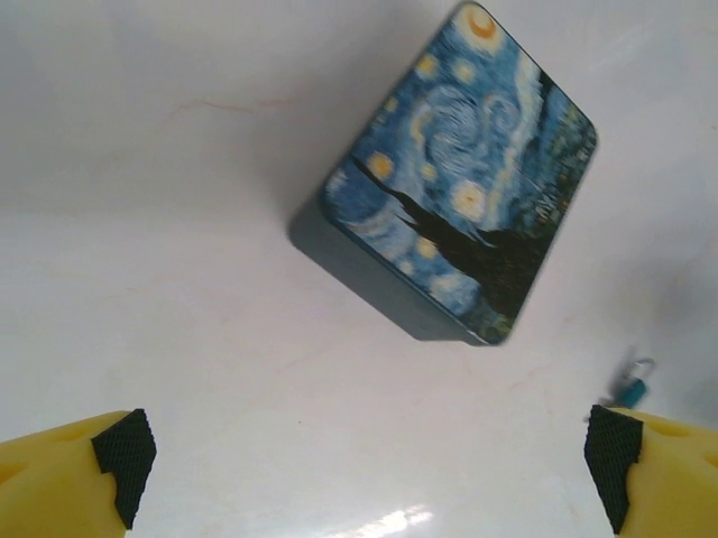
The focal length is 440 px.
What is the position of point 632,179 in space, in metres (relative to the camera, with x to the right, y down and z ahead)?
(0.258, -0.082, 0.414)

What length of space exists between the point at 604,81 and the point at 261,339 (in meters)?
0.398

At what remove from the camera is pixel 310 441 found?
0.263 metres

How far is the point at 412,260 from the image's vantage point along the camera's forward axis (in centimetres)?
22.1

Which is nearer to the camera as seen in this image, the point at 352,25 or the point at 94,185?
the point at 94,185

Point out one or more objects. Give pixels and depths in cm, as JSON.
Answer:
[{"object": "box", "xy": [461, 231], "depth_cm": 23.5}, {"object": "padlock", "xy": [633, 386], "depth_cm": 35.9}]

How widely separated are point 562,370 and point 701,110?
355 millimetres

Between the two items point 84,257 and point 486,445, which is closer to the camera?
point 84,257

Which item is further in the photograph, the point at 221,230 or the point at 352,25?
the point at 352,25

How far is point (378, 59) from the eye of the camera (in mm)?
321

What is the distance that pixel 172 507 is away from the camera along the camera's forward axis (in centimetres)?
23.0

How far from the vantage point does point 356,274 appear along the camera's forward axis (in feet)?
0.817

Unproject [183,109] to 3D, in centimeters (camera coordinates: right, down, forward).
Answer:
(-10.5, -9.4, 26.1)

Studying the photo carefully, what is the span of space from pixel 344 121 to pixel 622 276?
280mm

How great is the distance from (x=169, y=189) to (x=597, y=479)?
0.796 feet

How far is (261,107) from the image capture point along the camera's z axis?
11.06 inches

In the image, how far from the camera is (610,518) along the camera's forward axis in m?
0.086

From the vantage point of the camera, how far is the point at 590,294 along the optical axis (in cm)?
37.1
